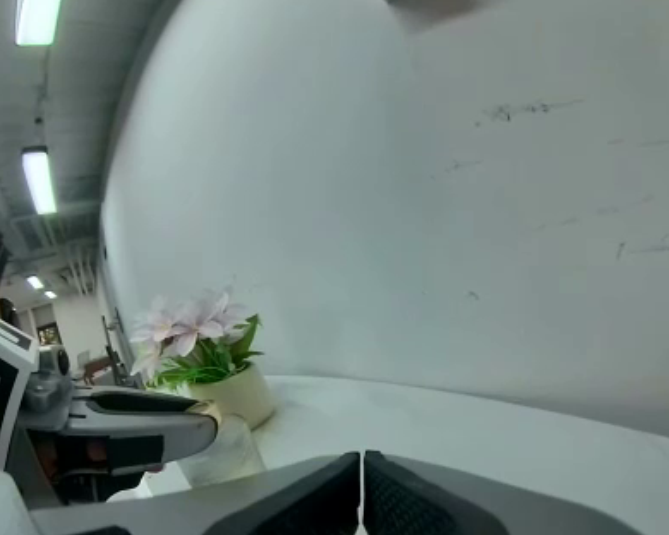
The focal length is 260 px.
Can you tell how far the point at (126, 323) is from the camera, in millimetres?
2258 mm, roughly.

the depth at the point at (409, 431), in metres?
Looks like 0.229 m.

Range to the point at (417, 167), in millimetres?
Close to 284 mm.

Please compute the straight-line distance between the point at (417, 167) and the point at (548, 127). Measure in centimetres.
I get 14.1 cm.

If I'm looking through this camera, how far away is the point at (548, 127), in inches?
Estimated at 7.6 in.

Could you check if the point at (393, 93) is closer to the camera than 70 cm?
yes

